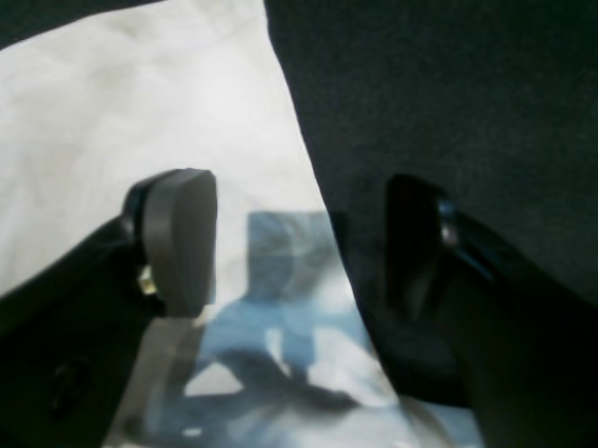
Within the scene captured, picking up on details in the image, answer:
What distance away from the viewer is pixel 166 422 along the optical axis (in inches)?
4.36

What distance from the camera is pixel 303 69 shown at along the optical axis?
0.375 feet

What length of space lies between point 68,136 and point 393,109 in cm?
11.1

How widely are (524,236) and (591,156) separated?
1.43 inches

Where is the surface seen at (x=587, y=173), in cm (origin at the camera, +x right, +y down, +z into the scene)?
(10.2, -1.8, 12.1)

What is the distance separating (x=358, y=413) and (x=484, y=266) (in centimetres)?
6.9

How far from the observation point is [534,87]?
11.7 cm

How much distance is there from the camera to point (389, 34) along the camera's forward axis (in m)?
0.114

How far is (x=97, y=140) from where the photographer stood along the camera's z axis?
115mm

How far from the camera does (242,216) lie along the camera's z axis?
0.388 feet

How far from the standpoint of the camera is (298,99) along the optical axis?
11.6 centimetres

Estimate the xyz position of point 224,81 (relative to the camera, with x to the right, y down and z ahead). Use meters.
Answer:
(-0.025, -0.048, 0.114)

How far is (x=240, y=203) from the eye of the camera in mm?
118

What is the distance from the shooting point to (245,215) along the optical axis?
0.118 metres

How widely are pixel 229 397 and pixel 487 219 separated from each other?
106mm

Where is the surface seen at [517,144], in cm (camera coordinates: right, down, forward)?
(7.7, -2.8, 11.9)

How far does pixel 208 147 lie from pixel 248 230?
31 millimetres

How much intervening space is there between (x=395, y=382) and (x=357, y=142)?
8.7 centimetres
